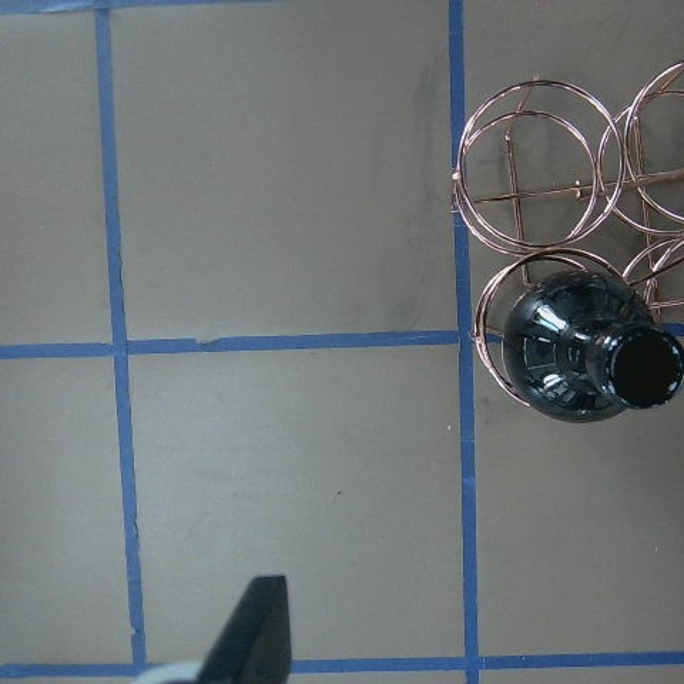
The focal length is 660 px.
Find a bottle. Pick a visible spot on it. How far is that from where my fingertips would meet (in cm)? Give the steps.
Where the fingertips would meet: pixel (486, 585), depth ~ 16.0 cm
Bottle: pixel (562, 334), depth ~ 28.1 cm
Ahead = object depth - fingertip depth = 28.1 - 16.0 = 12.1 cm
Right of the fingertips ~ 4.1 cm
Down from the fingertips ~ -6.2 cm
Straight-line distance = sqrt(ahead**2 + right**2 + down**2) = sqrt(12.1**2 + 4.1**2 + (-6.2)**2) = 14.2 cm
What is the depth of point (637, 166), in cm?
45.3
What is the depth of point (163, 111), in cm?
45.4
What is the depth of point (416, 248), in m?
0.459
